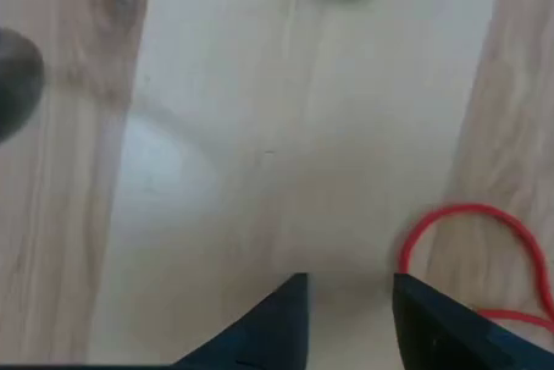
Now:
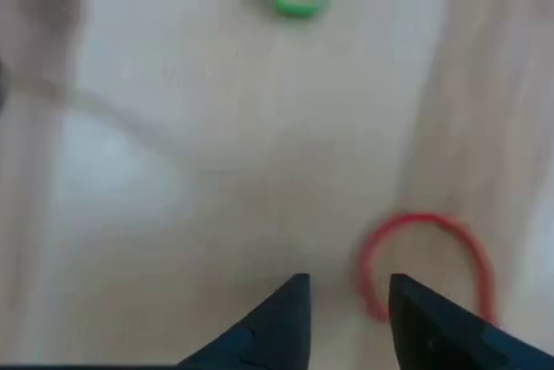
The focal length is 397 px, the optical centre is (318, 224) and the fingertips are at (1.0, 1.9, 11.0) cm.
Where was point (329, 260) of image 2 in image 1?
[369, 252]
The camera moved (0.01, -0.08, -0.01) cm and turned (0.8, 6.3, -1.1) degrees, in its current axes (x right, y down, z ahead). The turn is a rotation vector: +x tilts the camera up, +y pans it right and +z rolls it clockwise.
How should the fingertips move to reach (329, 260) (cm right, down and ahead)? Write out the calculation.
Match in image 1: (369, 252)
Lens distortion: small
Corrected for the turn = (369, 252) rotated by (-0.8, -6.3, 1.1) degrees = (325, 258)
Shift in x = 325 - 329 = -4 px, too small to triangulate
Estimated depth ≈ 11.0 cm
Right of the camera = (x - centre x) * depth / focal length = (329 - 318) * 11.0 / 397 = 0.3 cm
Down from the camera = (y - centre y) * depth / focal length = (260 - 224) * 11.0 / 397 = 1.0 cm
Offset = (right, down, depth) - fingertips = (0.3, 1.0, 11.0) - (1.0, 1.9, 11.0) = (-0.7, -0.9, 0.0) cm
If I closed now, would that point be between the fingertips? yes
